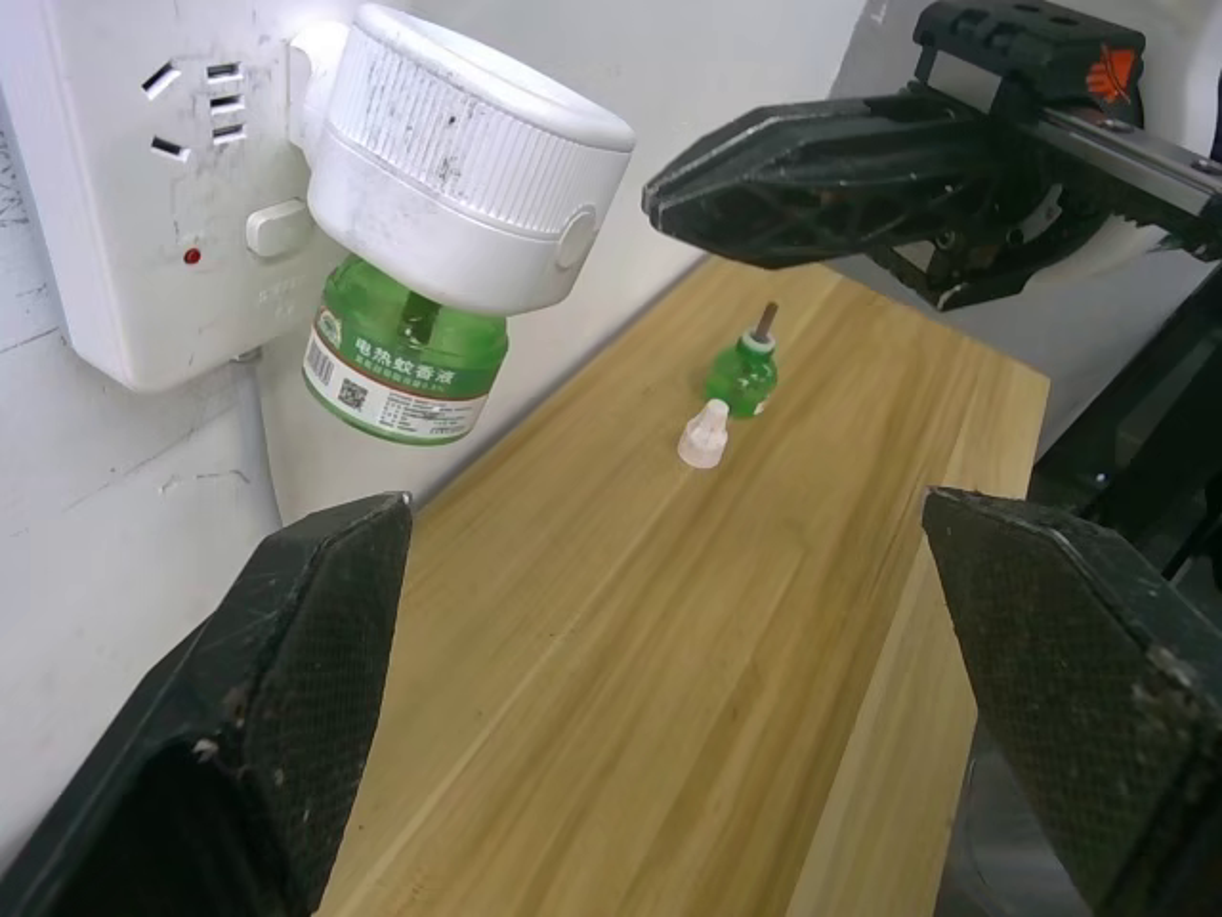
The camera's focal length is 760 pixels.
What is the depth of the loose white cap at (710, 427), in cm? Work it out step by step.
True span: about 4.2 cm
Endpoints: (691, 466), (722, 403)
Span in the image = sqrt((722 - 691)^2 + (466 - 403)^2) = 70 px
Distance from the camera = focal length * true span / span in the image = 760 * 4.2 / 70 = 45.6 cm
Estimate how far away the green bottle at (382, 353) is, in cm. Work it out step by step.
True span: about 4.5 cm
Endpoints: (314, 325), (488, 398)
Span in the image = sqrt((488 - 314)^2 + (398 - 325)^2) = 189 px
Distance from the camera = focal length * true span / span in the image = 760 * 4.5 / 189 = 18.1 cm
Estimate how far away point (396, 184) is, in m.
0.152
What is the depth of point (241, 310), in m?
0.192
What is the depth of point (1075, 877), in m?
0.069
